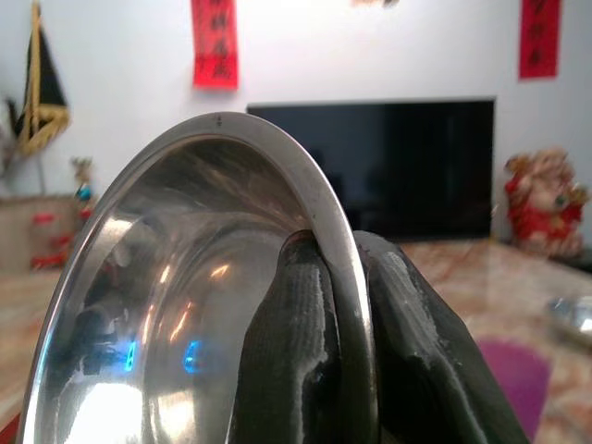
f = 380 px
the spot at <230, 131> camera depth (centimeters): 11.1
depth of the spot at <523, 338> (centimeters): 56.6
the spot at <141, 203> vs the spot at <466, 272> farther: spot at <466, 272>
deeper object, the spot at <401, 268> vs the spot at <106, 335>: spot at <106, 335>
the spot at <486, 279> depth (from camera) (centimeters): 85.2
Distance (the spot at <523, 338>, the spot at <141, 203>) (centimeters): 61.0
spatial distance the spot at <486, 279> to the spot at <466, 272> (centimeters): 5.7
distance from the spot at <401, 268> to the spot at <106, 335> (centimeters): 15.4
